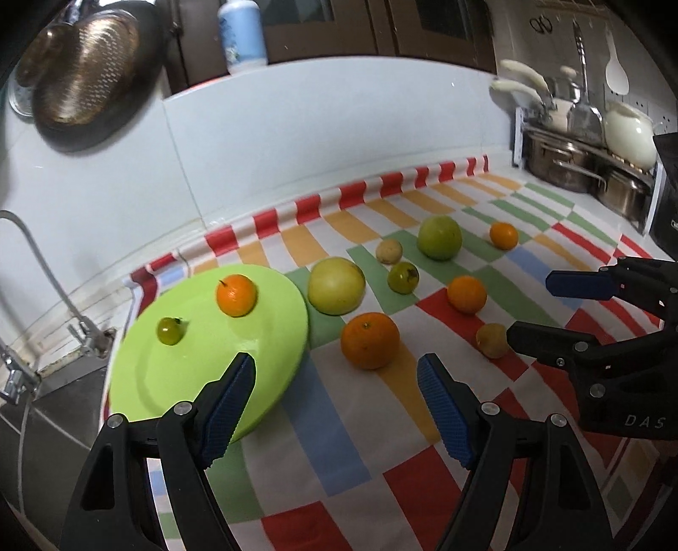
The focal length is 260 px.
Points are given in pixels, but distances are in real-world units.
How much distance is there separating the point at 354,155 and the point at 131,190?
13.63 inches

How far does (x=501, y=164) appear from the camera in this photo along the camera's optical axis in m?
0.50

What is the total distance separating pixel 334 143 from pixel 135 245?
0.34 m

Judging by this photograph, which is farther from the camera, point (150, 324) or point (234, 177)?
point (234, 177)

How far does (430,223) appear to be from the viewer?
0.26m

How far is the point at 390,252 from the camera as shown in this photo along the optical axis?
26.7 cm

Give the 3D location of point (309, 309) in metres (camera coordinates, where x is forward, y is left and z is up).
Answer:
(0.242, 0.024, -0.020)

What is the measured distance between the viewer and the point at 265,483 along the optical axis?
126 millimetres

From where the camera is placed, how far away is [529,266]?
0.24 metres

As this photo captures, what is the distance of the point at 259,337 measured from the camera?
0.22 meters

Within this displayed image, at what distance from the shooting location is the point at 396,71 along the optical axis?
0.32m

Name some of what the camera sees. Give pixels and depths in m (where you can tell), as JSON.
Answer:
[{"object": "small green fruit", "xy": [170, 330], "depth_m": 0.218}, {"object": "lime green plate", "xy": [199, 373], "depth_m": 0.198}, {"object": "pale yellow-green fruit", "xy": [335, 285], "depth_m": 0.209}, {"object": "pan", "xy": [85, 81]}]

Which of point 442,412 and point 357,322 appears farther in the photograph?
point 357,322

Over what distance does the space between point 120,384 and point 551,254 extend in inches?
19.96

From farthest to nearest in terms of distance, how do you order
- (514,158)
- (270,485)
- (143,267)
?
(514,158) → (143,267) → (270,485)

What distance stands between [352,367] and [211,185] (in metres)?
0.31

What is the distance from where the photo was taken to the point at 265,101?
28.1 centimetres

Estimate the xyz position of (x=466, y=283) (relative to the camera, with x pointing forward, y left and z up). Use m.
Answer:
(0.200, -0.110, 0.004)
